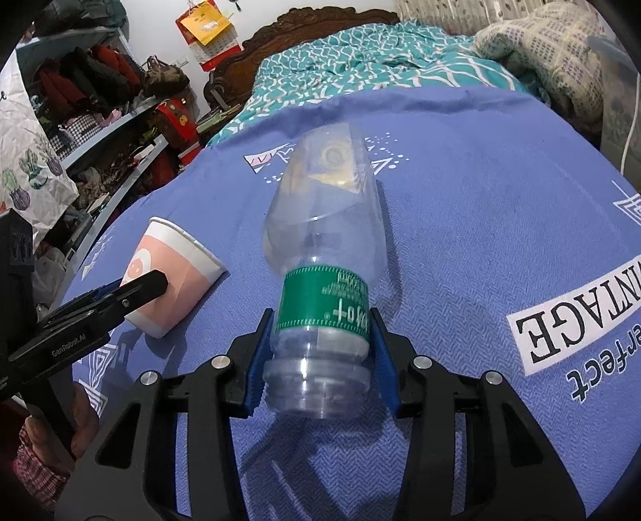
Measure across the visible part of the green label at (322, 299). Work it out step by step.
Physical span ≈ 3.6 cm
Endpoints: (281, 295), (368, 305)
Span in the image = √((368 − 281)² + (305 − 295)²) = 88 px
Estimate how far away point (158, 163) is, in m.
1.451
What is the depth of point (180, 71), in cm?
129.7
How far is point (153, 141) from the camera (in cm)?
139.5
